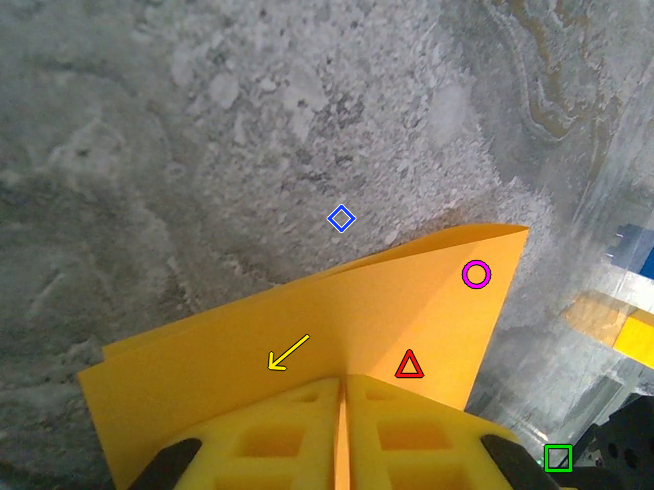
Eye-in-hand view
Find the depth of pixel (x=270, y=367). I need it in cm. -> ~7.3 cm
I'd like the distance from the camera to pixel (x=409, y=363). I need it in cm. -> ~10.5 cm
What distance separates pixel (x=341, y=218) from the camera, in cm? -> ~7.3 cm
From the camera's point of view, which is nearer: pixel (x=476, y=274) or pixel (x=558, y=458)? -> pixel (x=476, y=274)
